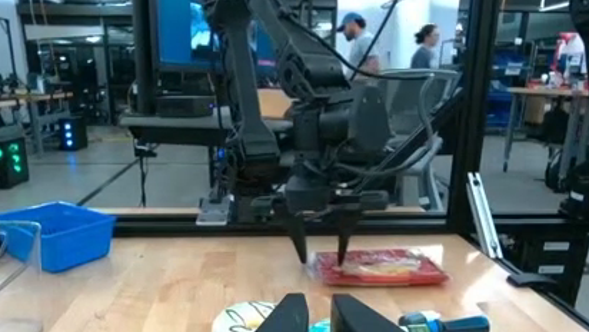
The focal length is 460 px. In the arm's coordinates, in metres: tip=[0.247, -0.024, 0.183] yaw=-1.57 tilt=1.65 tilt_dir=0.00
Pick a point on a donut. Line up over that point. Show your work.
Donut: pixel (239, 318)
Where the gripper would land: below the picture
Error right in the picture ≈ -0.045 m
Error up in the picture ≈ 0.318 m
Picture right, in the arm's axes = (cos(yaw), sin(yaw)) = (cos(-1.57), sin(-1.57)) = (0.001, -1.000)
Picture up, in the arm's axes = (-sin(yaw), cos(yaw)) = (1.000, 0.001)
Move = error right · picture right + error up · picture up = -0.045 · (0.001, -1.000) + 0.318 · (1.000, 0.001) = (0.318, 0.045) m
Target = tip + move = (0.247, -0.024) + (0.318, 0.045) = (0.565, 0.021) m
Distance to move = √(0.318² + 0.045²) = 0.321 m
Already lined up (within 0.02 m)? 0.321 ≥ 0.02, so no
